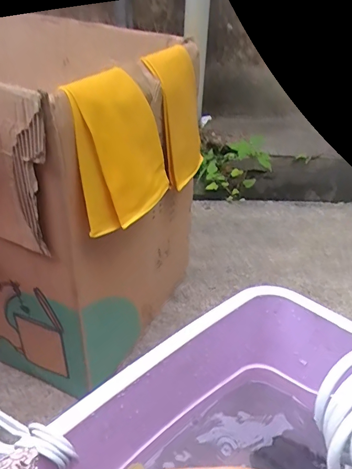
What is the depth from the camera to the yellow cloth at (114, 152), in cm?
68.2
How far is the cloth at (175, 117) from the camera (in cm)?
87.0
